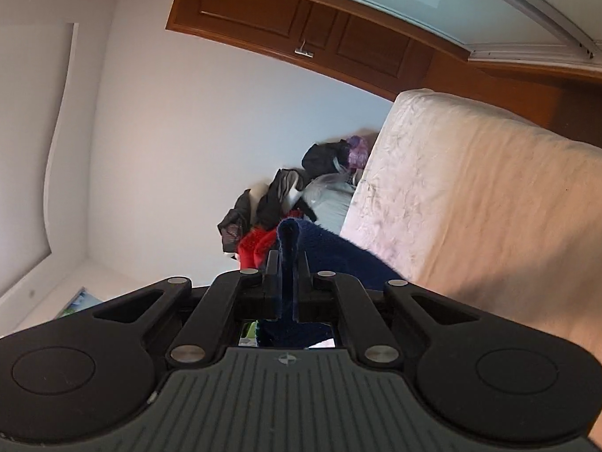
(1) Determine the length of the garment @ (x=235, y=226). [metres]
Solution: 0.40
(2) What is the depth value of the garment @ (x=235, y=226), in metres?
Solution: 2.32
